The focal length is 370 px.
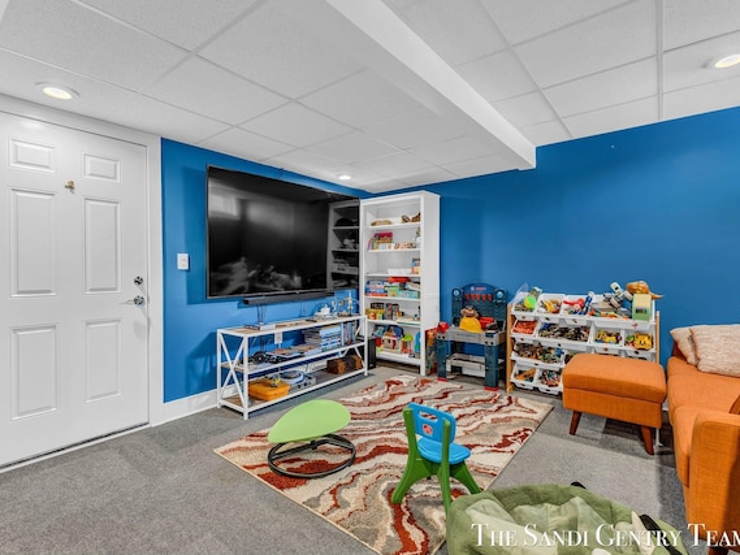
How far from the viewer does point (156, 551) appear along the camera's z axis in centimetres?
154

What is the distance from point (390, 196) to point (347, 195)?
0.52m

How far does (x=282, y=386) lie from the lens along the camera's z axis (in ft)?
10.8

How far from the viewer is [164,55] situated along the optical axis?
6.02 feet

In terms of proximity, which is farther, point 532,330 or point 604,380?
point 532,330

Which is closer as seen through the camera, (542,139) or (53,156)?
(53,156)

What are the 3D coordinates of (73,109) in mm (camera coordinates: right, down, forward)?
(-1987, -1124, 2373)

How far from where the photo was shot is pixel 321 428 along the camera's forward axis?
7.07 ft

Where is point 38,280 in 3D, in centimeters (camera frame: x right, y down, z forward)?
(-214, 2, 228)

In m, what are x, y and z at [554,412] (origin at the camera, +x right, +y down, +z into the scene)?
(1.51, 1.11, 3.11)

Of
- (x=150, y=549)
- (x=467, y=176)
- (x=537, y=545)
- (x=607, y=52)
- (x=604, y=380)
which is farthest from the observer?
(x=467, y=176)

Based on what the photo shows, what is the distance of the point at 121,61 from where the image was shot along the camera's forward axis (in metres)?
1.86

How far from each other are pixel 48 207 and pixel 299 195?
209 cm

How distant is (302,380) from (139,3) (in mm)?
2983

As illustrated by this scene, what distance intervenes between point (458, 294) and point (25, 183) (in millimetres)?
3898

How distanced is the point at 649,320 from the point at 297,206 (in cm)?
327

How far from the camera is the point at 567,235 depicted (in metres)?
3.71

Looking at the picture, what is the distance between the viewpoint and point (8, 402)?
217 cm

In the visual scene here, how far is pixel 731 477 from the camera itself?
145cm

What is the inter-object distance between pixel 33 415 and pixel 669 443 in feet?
13.7

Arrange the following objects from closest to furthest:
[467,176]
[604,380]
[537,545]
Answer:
[537,545], [604,380], [467,176]

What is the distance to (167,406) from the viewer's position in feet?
9.60

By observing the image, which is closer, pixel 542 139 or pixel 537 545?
pixel 537 545
